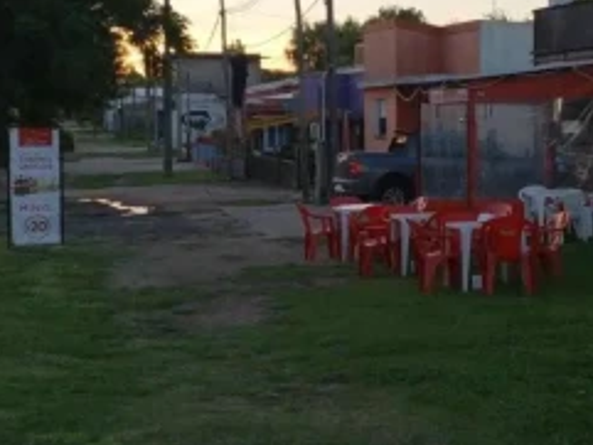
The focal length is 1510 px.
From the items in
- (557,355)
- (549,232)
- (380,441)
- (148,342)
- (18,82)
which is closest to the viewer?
(380,441)

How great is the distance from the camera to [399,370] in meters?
10.3

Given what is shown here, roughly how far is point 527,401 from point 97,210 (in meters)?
25.4

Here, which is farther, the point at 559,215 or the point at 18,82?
the point at 18,82

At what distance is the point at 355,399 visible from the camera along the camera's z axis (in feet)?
30.9

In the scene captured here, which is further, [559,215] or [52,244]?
[52,244]

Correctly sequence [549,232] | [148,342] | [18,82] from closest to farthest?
[148,342] < [549,232] < [18,82]

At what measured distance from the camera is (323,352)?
1145 centimetres

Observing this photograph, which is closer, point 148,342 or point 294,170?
point 148,342

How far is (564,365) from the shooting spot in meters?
10.1

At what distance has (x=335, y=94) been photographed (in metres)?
40.7

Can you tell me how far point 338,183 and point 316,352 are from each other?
1950 centimetres

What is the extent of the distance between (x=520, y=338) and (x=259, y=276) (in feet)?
21.0

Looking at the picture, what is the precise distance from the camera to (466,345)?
11.3 m

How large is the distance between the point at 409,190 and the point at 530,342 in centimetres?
1993

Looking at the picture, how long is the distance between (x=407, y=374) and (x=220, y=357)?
2.04 meters

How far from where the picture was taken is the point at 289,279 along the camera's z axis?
17.1m

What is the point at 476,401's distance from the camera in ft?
29.4

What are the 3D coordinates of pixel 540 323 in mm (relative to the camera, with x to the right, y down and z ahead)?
(1989, 828, 12269)

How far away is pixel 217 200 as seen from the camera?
36.3 m

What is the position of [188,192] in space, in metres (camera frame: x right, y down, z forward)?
(-2.83, -0.79, 40.58)

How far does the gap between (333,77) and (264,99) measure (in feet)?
59.6

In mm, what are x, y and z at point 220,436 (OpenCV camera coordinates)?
(-405, 1157, 8320)
